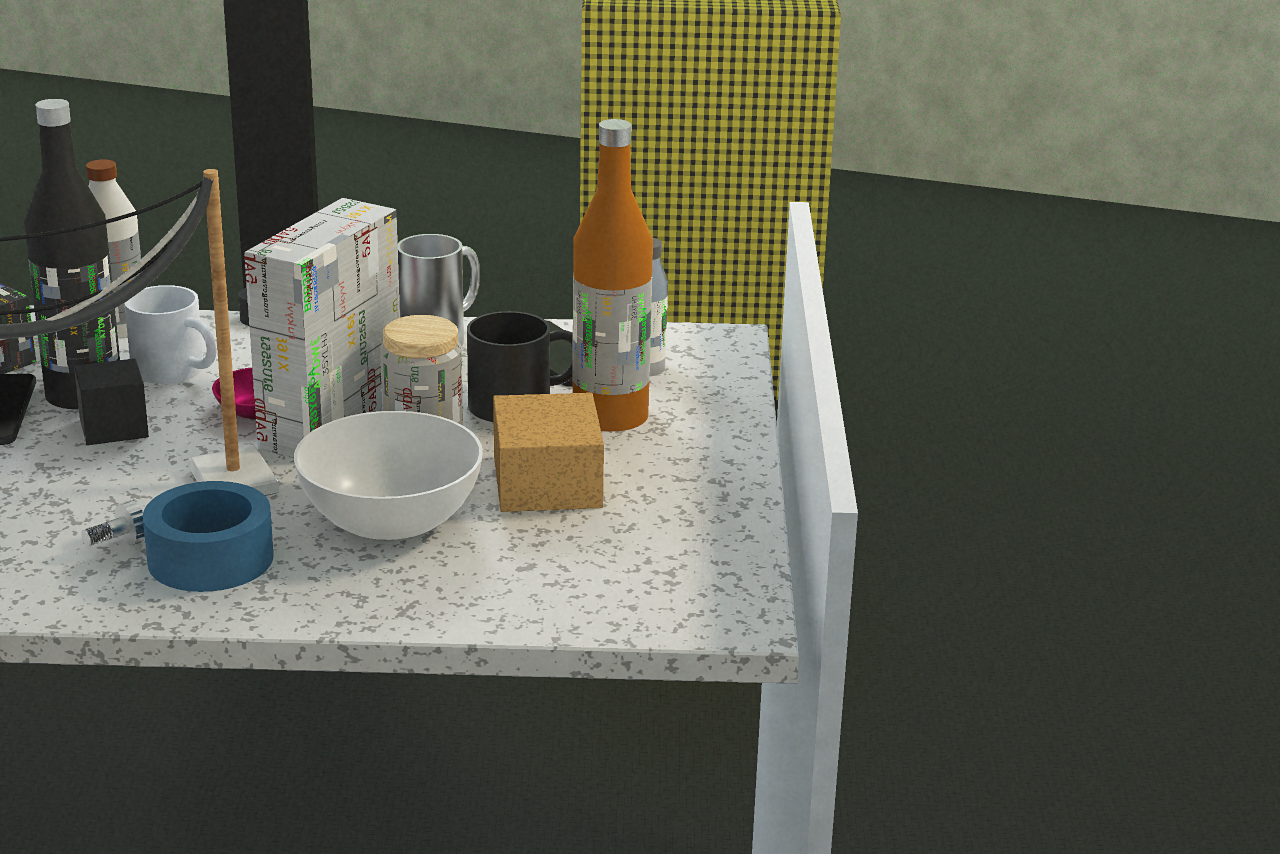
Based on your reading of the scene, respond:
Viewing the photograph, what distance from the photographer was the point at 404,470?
6.292ft

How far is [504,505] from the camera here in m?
1.89

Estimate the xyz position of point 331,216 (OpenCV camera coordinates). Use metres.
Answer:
(-0.293, -0.200, 1.980)

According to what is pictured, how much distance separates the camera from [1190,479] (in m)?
3.59

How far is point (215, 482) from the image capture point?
183.0 centimetres

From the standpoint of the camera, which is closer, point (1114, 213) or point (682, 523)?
point (682, 523)

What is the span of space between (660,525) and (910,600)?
55.46 inches

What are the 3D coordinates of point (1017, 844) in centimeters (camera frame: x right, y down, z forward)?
(48.7, 53.8, 268.9)

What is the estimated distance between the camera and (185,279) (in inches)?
167.82

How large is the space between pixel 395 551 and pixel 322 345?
230 mm

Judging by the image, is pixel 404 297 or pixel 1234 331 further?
pixel 1234 331

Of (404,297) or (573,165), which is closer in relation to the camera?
(404,297)

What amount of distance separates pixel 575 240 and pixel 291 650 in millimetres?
506

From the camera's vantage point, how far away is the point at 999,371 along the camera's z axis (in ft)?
12.98

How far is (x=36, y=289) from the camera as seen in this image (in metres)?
2.01

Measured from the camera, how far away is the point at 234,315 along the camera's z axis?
2.26m

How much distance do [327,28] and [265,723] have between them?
2673 millimetres

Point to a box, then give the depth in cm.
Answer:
(320, 319), 192.4 cm
